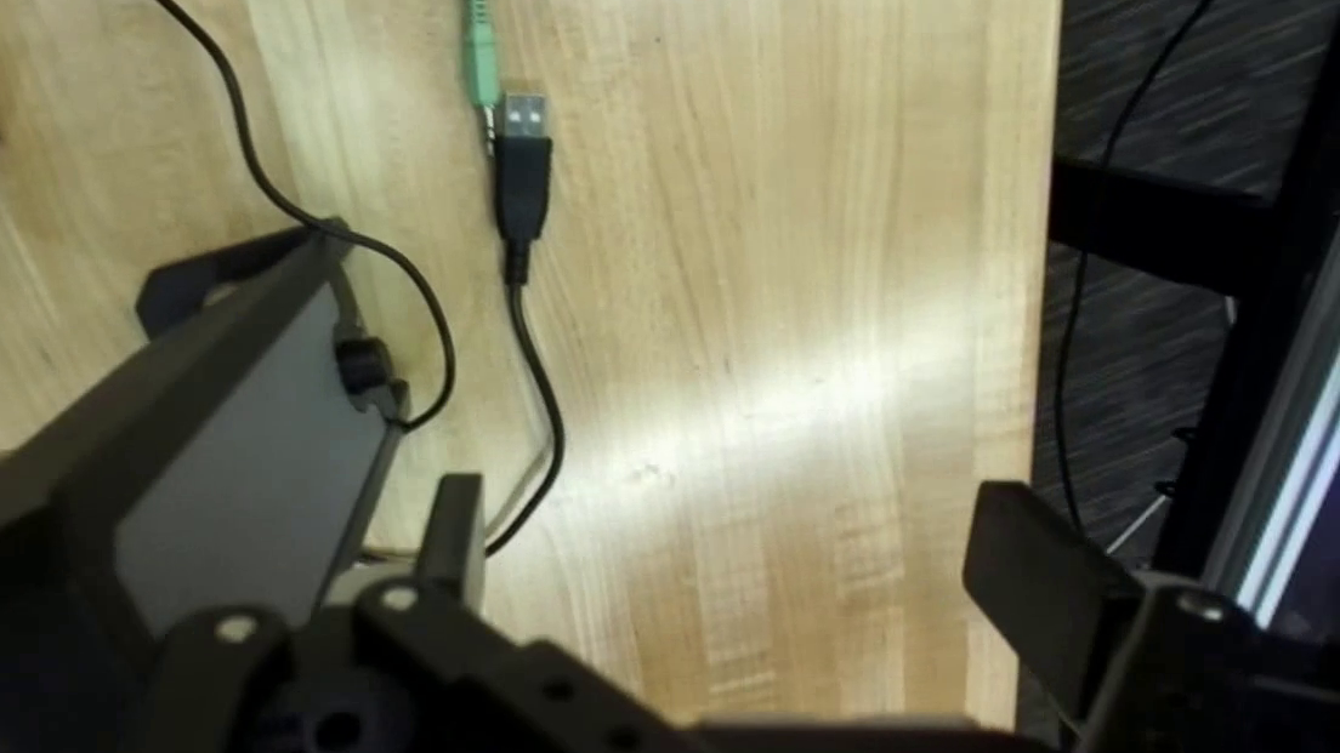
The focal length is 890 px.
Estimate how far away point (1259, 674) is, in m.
0.106
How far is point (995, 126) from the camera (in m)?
0.281
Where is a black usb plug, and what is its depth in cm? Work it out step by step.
Pixel: (522, 148)
Edges: (523, 93), (523, 285)
Apparent span = 285 - 93 = 192 px
Actual span ~ 5.6 cm
Distance from the camera = focal length * actual span / apparent span = 890 * 5.6 / 192 = 26.0 cm
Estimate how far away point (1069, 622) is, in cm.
12.9
